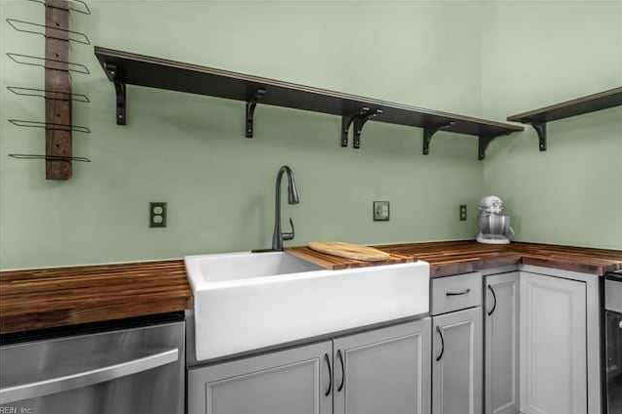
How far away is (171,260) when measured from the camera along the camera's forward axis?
4.24 feet

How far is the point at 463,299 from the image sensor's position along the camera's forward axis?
4.18 feet

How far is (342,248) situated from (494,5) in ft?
7.04

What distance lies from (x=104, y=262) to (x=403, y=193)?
1.58m

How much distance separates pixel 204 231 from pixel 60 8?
1.00m

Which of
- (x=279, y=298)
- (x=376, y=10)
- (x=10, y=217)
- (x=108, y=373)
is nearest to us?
(x=108, y=373)

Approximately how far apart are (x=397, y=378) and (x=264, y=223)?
858 millimetres

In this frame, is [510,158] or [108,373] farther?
[510,158]

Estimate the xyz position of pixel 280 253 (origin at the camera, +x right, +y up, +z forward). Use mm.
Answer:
(-141, -213, 1371)

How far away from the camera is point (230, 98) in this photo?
1381 millimetres

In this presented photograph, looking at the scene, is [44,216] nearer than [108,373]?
No

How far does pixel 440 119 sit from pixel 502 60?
876 millimetres

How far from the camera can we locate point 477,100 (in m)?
2.16

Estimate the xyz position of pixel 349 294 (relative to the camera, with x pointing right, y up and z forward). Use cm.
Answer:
(12, -28, 96)

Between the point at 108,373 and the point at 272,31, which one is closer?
the point at 108,373

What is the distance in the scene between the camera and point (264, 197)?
1.47m

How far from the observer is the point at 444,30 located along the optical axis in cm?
201

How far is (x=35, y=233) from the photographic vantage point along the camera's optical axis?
1109 millimetres

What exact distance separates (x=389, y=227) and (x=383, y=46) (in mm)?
1090

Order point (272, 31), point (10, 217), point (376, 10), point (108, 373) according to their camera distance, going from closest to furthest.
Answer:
point (108, 373)
point (10, 217)
point (272, 31)
point (376, 10)

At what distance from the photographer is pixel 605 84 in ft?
5.33

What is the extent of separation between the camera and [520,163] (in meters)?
1.98

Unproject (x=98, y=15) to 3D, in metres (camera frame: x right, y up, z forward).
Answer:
(-0.85, 0.77, 1.20)
